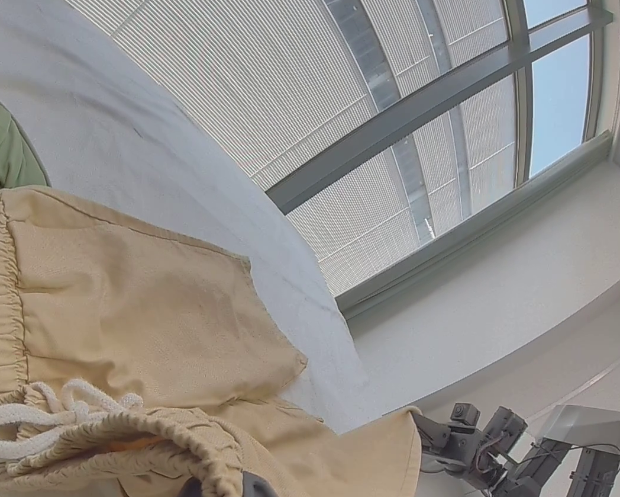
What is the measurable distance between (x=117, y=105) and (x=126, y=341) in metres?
0.47

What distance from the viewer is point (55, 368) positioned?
121mm

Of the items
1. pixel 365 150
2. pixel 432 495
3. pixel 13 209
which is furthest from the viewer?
pixel 432 495

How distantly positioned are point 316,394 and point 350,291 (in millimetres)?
1651

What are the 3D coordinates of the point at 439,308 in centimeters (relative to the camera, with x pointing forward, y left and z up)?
(207.5, -89.6, -37.0)

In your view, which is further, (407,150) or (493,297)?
(493,297)

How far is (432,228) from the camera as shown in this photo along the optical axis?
214.9cm

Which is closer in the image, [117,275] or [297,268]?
[117,275]

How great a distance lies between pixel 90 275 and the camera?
180 millimetres

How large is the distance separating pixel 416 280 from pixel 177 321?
212.9 centimetres

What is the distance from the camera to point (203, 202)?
0.57 metres

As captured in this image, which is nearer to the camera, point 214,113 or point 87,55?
point 87,55

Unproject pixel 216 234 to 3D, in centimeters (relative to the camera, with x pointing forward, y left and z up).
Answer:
(53.7, 16.5, 2.8)

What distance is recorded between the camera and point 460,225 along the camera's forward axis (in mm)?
2120

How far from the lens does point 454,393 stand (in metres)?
2.05

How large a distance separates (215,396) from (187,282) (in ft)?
0.41

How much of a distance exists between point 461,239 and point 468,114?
797 millimetres

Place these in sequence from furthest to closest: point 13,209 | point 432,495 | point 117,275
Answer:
1. point 432,495
2. point 117,275
3. point 13,209

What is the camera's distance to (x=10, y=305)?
11.0cm

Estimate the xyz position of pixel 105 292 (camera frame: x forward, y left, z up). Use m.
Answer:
(0.191, 0.149, -0.027)

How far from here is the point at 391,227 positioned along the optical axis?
197.6 cm

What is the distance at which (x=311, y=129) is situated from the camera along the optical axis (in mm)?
1454

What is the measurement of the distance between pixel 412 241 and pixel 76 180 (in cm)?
210.3
